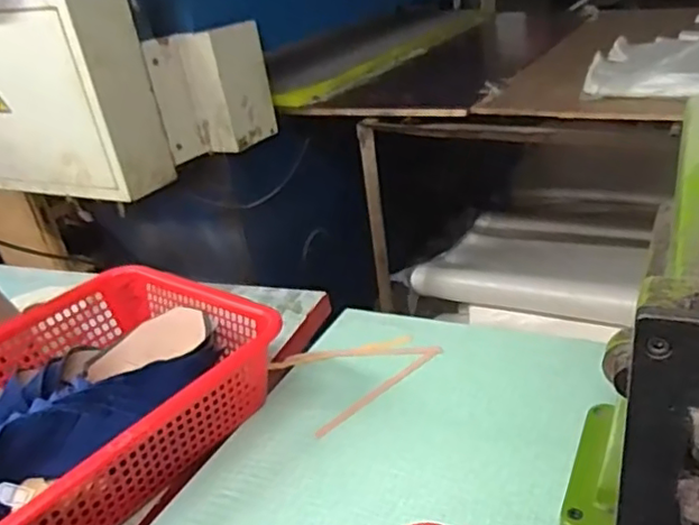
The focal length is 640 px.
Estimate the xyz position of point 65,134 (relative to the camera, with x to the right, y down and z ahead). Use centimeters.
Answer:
(-52.6, -23.6, 129.0)

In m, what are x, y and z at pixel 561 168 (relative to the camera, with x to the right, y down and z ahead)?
(0.807, -0.346, 2.349)

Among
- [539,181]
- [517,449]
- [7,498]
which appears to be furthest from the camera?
[539,181]

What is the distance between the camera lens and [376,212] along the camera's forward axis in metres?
1.509

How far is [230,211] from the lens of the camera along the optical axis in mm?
1537

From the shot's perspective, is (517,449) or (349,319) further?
(349,319)

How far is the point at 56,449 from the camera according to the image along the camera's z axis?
59.0cm

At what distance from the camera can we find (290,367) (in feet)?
2.801

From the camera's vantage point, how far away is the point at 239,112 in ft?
4.641

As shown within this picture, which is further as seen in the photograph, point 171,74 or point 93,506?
point 171,74

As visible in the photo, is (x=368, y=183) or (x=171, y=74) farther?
(x=368, y=183)

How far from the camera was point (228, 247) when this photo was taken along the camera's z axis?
5.299 ft

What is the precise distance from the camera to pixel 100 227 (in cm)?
177.7

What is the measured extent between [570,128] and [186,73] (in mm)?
789

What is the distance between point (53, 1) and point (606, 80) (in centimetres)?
104.2

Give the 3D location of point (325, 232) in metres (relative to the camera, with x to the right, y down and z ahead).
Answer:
(-0.055, -0.076, 1.785)

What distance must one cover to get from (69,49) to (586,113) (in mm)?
958

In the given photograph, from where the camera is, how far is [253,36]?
141.1 cm

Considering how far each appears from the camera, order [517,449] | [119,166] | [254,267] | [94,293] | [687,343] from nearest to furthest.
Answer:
[687,343] → [517,449] → [94,293] → [119,166] → [254,267]

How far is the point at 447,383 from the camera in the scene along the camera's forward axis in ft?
2.503

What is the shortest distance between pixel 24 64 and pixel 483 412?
1044 millimetres

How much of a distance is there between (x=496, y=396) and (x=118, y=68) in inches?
36.73

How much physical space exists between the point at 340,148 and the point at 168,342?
102.6 centimetres
